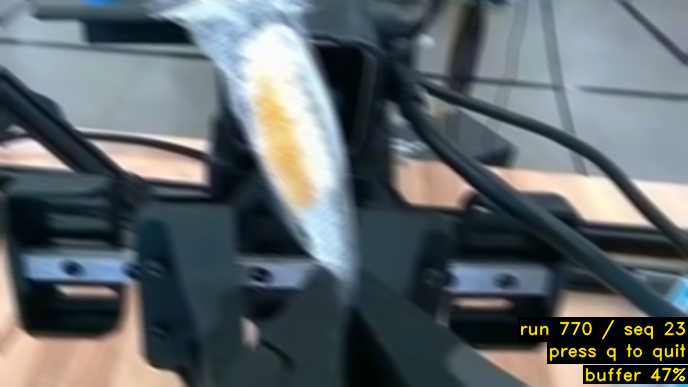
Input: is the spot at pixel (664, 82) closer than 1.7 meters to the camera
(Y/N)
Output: N
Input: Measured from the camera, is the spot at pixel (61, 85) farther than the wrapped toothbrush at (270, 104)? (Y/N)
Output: Y
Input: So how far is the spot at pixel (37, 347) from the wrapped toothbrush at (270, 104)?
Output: roughly 0.38 meters
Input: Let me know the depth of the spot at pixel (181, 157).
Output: roughly 0.62 meters
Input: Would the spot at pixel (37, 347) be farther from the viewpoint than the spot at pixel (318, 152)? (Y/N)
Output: Y
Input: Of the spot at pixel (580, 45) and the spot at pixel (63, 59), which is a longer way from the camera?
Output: the spot at pixel (580, 45)
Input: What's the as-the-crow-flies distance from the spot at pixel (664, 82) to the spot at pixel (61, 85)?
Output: roughly 2.85 meters
